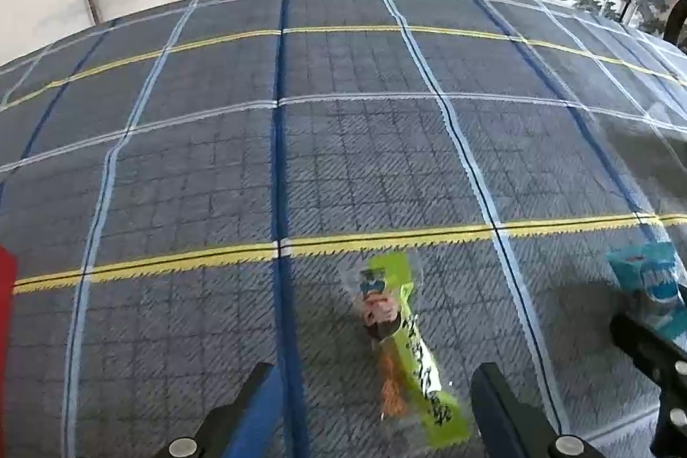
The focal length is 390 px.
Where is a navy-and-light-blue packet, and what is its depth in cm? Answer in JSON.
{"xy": [645, 270], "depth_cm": 15.6}
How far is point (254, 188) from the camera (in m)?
0.185
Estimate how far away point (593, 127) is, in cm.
24.6
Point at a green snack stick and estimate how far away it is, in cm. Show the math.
Pixel: (385, 281)
Edges: (374, 256), (444, 446)
Apparent size = √((444 − 374)² + (446 − 256)²) = 202 px
Real size ≈ 7.7 cm
Depth = focal length × real size ÷ apparent size = 390 × 7.7 ÷ 202 = 14.9 cm
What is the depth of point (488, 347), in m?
0.155
